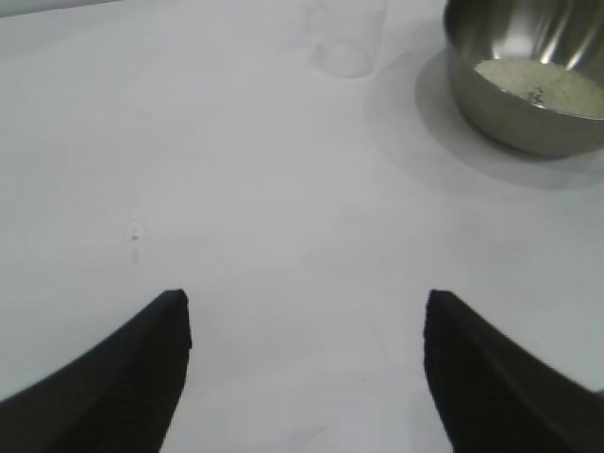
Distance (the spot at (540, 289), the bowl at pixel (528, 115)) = 0.14 m
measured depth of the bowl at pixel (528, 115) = 0.39 m
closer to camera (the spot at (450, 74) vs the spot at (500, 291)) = The spot at (500, 291)
